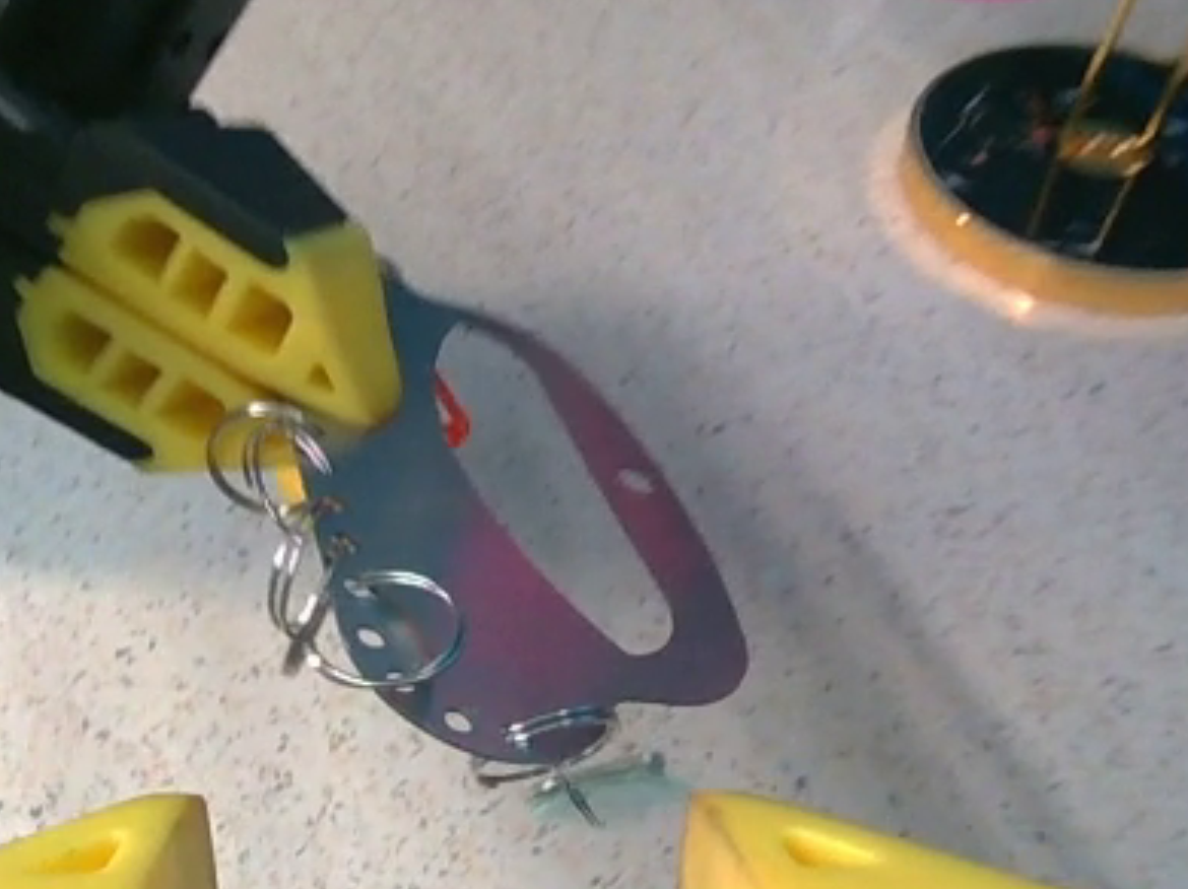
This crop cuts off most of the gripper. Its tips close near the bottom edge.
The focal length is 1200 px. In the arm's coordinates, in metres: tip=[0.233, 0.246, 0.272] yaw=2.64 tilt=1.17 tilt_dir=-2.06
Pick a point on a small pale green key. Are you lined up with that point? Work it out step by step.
Small pale green key: at (601, 783)
Going straight down, the gripper lands: below the picture
Error right in the picture ≈ 0.035 m
Error up in the picture ≈ 0.116 m
Picture right, in the arm's axes = (cos(yaw), sin(yaw)) = (cos(2.64), sin(2.64)) = (-0.877, 0.481)
Picture up, in the arm's axes = (-sin(yaw), cos(yaw)) = (-0.481, -0.877)
Move = error right · picture right + error up · picture up = 0.035 · (-0.877, 0.481) + 0.116 · (-0.481, -0.877) = (-0.086, -0.085) m
Target = tip + move = (0.233, 0.246) + (-0.086, -0.085) = (0.147, 0.161) m
Length of the move = √((-0.086)² + (-0.085)²) = 0.121 m
Lined up (within 0.02 m)? 0.121 ≥ 0.02, so no
